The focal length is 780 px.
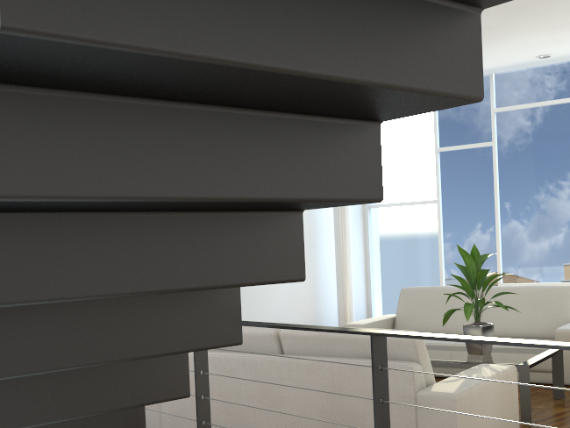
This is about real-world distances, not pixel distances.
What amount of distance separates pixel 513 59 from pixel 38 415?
5.83 m

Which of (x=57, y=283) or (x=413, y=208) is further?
(x=413, y=208)

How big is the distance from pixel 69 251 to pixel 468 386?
6.59ft

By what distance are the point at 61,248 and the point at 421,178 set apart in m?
6.55

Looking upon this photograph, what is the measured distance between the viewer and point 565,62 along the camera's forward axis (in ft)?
23.1

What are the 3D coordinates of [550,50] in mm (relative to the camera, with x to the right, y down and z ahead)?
(2141, -1317, 6558)

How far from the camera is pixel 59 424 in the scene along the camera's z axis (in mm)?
2145

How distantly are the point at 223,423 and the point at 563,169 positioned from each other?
4727 millimetres

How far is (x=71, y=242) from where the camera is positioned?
142cm

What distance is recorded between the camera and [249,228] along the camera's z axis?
67.4 inches

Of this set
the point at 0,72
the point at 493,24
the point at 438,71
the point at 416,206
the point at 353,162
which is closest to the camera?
the point at 0,72

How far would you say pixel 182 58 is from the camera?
1022 mm

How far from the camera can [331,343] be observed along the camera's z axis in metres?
3.19

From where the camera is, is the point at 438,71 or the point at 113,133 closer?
the point at 113,133

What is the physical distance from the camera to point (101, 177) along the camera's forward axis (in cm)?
120

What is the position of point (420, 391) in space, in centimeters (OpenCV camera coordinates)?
(51, 67, 293)

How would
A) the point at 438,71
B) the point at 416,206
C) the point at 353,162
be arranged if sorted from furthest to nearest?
the point at 416,206
the point at 353,162
the point at 438,71

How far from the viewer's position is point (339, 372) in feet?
10.1

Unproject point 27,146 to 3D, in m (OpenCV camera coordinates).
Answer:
(-0.37, -0.10, 1.12)

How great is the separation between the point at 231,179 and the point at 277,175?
11 cm

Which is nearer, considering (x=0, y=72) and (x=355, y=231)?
(x=0, y=72)

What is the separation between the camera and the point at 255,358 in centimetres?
331

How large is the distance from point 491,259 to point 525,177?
80 cm
